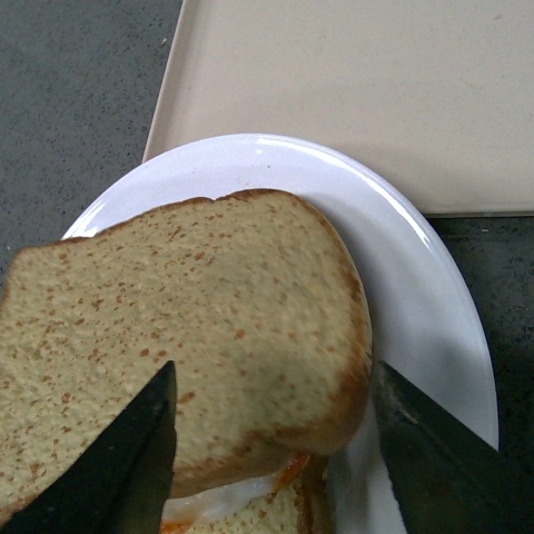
How far ahead of the fingertips, along the gripper's axis, is the plate at pixel [428, 300]? A rough figure will do. Answer: ~39 mm
Lateral shift needed to align the end effector with the plate at pixel [428, 300]? A rough figure will do. Answer: right by 54 mm
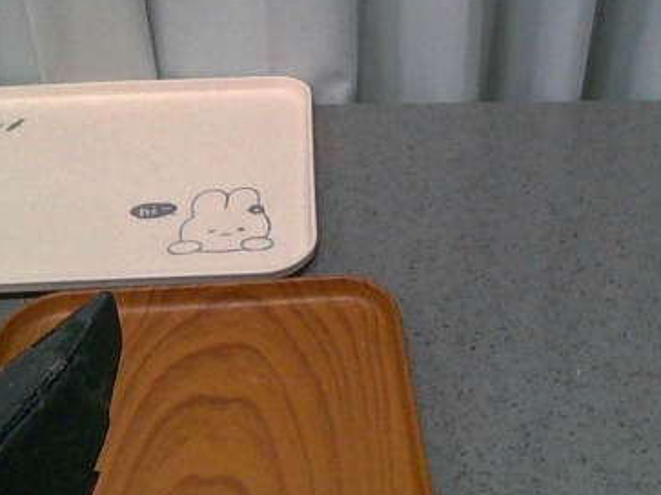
How far ahead of the fingertips, along the gripper's axis, is the orange tray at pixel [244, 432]? A rough figure will do. Answer: ~160 mm
Lateral shift needed to align the end effector with the orange tray? A rough figure will do. Answer: left by 57 mm
